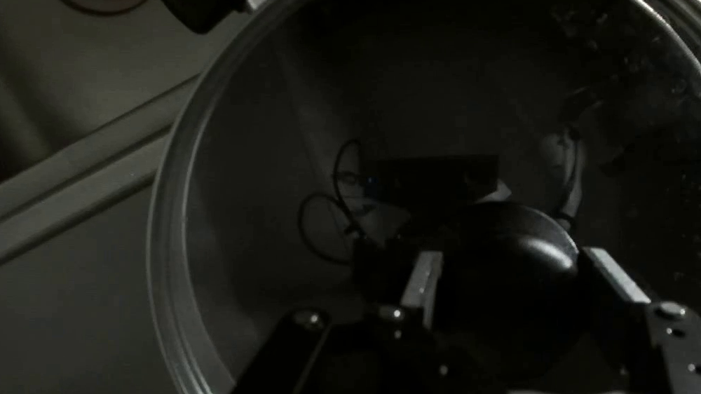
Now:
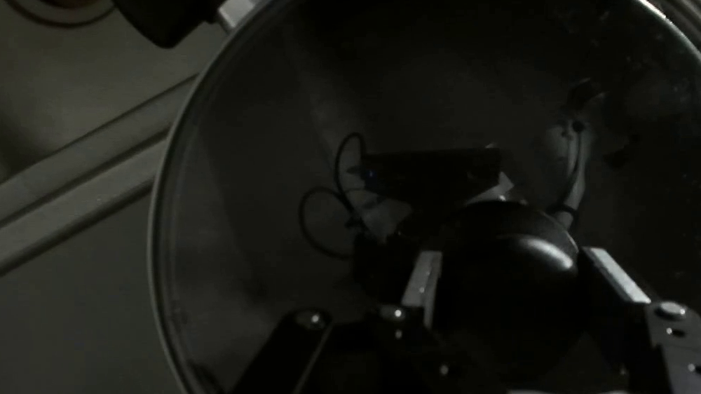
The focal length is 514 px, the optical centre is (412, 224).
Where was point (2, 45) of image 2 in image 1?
[46, 31]
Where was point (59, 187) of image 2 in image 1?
[99, 160]
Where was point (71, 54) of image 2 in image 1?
[109, 40]
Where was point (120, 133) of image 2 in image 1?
[155, 112]
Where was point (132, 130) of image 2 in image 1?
[165, 110]
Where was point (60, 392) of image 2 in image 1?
[97, 348]
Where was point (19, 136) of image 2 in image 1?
[60, 116]
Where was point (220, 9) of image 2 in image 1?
out of view
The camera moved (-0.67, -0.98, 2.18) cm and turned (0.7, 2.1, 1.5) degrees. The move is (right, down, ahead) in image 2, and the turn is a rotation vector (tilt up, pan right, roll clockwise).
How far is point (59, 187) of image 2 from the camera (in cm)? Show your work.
Match in image 1: (99, 160)
Lens distortion: small
Corrected for the turn = (99, 160) rotated by (-0.7, -2.1, -1.5) degrees = (71, 174)
Disparity in y = 174 - 187 = -13 px
Pixels from centre = 174 - 224 = -50 px
Depth = (focal length * move down - pixels from centre * move ahead) / disparity = (514 * (-0.98) - (-50) * 2.18) / (-13) = (-503.72 - (-109)) / (-13) = -394.72 / (-13) = 30.4 cm
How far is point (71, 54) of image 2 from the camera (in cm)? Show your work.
Match in image 1: (109, 40)
Lens distortion: small
Corrected for the turn = (109, 40) rotated by (-0.7, -2.1, -1.5) degrees = (80, 51)
Disparity in x = 80 - 71 = 9 px, too small to triangulate
Estimated depth: about 45.5 cm
